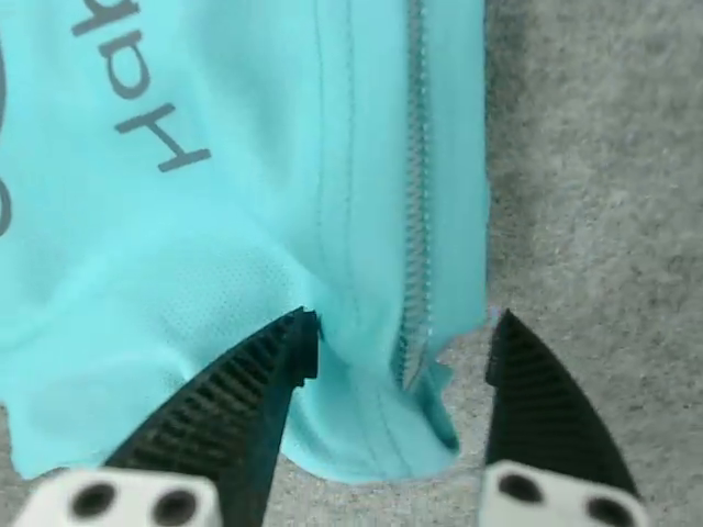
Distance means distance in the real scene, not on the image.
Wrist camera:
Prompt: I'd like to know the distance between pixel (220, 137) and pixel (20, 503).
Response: Somewhere around 21.2 cm.

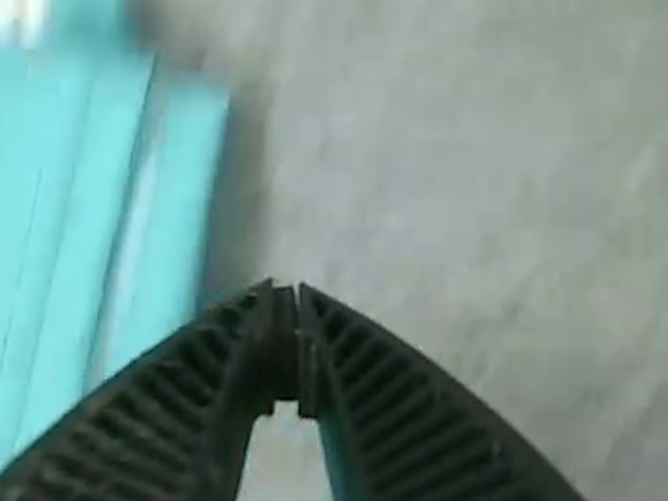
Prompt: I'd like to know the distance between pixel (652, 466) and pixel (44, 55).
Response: Somewhere around 18.4 cm.

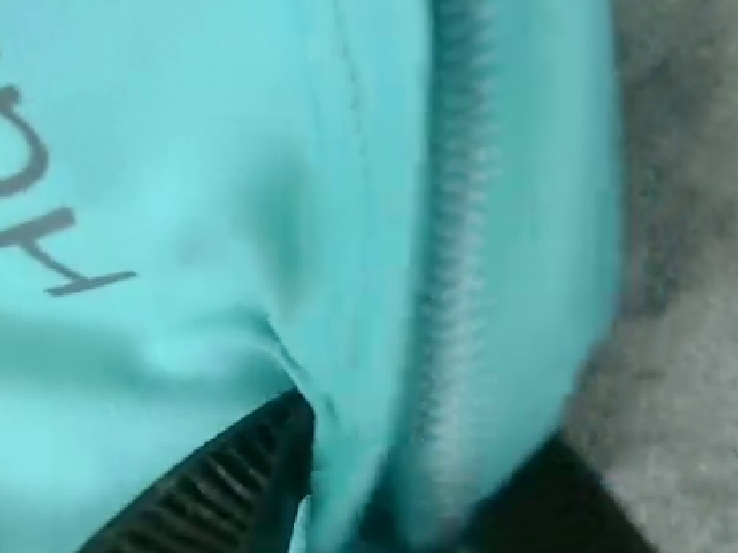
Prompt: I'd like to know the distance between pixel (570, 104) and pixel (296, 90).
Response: Somewhere around 3.9 cm.

